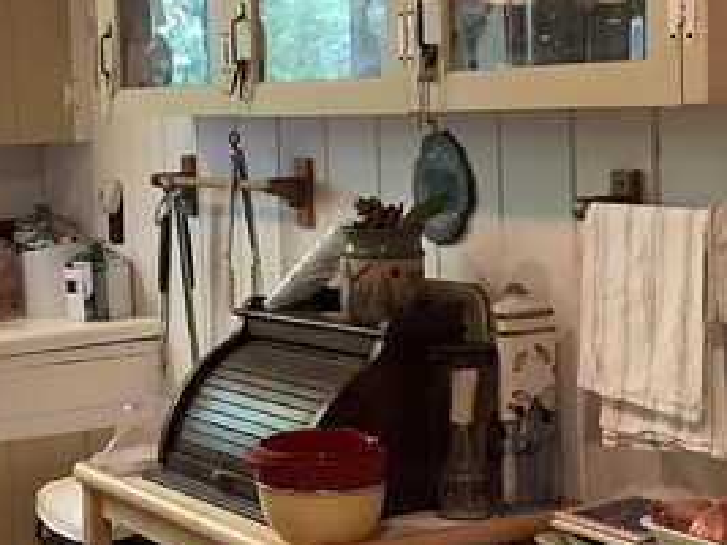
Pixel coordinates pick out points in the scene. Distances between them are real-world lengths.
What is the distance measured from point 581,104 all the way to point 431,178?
63 cm

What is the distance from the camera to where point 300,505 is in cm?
208

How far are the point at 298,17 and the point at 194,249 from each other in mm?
910

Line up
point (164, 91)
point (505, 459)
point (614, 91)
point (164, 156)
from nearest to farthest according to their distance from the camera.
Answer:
point (614, 91)
point (505, 459)
point (164, 91)
point (164, 156)

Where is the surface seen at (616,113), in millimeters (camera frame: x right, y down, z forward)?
(349, -222, 2221)

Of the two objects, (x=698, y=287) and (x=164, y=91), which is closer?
(x=698, y=287)

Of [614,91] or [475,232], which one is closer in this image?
[614,91]

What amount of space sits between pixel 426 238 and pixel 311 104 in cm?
32

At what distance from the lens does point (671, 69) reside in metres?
1.82

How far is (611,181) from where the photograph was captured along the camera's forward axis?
2.23 m

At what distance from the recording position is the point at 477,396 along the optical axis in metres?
2.23

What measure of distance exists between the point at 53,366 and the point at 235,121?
0.68 m

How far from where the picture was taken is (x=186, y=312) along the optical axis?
3314 millimetres

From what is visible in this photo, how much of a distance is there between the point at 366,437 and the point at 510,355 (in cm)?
24

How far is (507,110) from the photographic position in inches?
85.7

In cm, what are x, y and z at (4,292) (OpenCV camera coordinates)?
(-84, 5, 358)

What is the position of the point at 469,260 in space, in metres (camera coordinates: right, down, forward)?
(0.17, -0.02, 2.52)

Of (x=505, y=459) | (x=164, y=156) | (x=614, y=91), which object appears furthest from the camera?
(x=164, y=156)

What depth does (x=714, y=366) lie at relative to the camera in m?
1.94

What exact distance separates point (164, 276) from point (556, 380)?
1.25m

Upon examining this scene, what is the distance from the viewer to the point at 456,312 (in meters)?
2.34

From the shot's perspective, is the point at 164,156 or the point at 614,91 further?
the point at 164,156

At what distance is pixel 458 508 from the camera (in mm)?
2237
